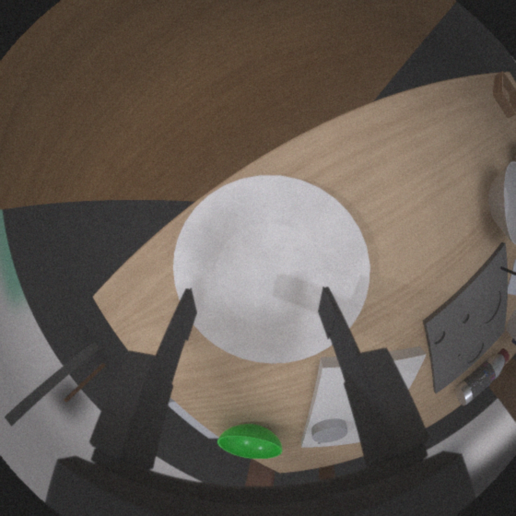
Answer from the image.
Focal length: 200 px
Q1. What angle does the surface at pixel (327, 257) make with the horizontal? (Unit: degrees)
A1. 25°

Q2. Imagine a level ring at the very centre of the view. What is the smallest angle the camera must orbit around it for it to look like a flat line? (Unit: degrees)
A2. 74°

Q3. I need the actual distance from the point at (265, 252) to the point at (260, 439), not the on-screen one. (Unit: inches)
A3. 12.7 in

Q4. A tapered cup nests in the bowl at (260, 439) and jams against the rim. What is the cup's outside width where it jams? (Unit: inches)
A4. 3.7 in

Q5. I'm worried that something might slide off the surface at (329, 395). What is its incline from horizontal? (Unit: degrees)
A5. 0°

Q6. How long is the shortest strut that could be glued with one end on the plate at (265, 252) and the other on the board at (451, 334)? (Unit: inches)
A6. 3.8 in

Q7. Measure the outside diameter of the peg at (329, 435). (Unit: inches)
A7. 2.0 in

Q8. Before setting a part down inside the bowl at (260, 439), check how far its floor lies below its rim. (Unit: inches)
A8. 1.4 in

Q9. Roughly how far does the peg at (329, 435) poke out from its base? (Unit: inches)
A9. 0.6 in

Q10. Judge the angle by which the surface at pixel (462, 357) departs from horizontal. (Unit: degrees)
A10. 1°

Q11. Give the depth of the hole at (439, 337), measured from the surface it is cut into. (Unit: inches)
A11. 0.2 in

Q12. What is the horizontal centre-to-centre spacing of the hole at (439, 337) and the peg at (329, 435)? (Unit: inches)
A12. 7.5 in

